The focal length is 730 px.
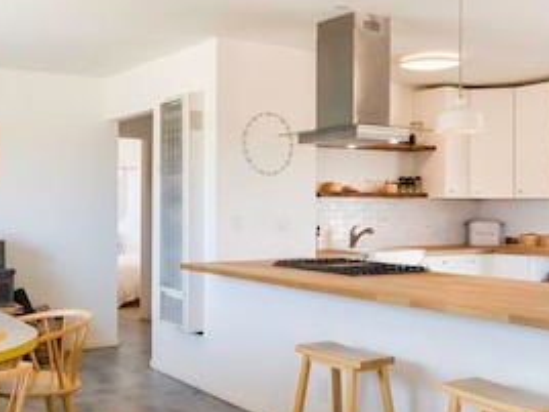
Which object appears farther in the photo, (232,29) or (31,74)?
(31,74)

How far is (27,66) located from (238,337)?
296 cm

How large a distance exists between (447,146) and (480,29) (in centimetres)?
200

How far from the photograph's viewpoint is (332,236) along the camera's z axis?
6.42 m

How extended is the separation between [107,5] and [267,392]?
8.04 feet

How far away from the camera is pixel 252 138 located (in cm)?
513

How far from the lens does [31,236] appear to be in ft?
20.0

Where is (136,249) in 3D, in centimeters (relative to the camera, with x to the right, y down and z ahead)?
(-185, 58, 955)

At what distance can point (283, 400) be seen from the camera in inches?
166

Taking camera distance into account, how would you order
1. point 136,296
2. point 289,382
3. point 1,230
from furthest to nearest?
1. point 136,296
2. point 1,230
3. point 289,382

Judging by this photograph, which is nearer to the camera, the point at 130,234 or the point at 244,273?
the point at 244,273

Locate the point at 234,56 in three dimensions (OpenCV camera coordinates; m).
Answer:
(-0.28, -1.02, 5.05)

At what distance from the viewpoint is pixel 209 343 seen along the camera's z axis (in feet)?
16.2

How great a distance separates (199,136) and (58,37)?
3.82 feet

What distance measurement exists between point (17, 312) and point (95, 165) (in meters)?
1.64

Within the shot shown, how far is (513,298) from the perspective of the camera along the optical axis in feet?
9.91

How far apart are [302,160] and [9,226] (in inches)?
101

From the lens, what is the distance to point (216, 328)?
16.0ft

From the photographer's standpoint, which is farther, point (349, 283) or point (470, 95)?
point (470, 95)

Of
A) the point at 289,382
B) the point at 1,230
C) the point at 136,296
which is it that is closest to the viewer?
the point at 289,382

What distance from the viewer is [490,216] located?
7.37m

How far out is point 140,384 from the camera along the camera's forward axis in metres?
5.14

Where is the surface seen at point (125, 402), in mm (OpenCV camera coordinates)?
(-975, 1288, 4634)
